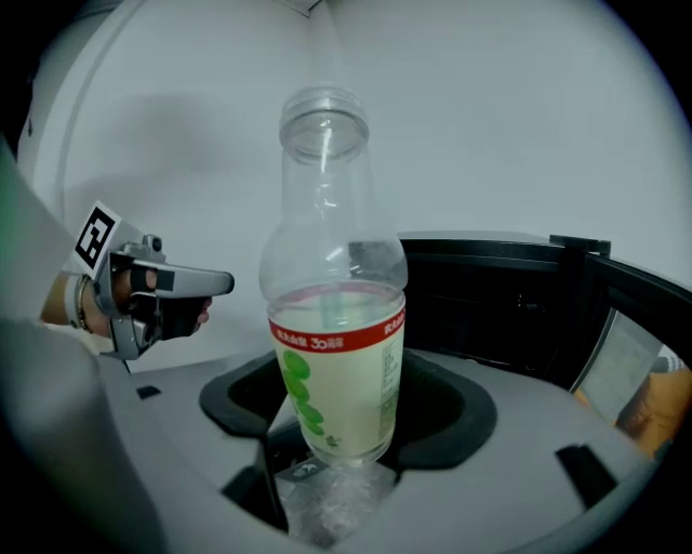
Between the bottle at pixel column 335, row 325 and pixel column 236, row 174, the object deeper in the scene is pixel column 236, row 174.
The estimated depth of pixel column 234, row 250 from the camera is 44.6 cm.
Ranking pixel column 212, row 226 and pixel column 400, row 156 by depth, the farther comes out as pixel column 400, row 156.
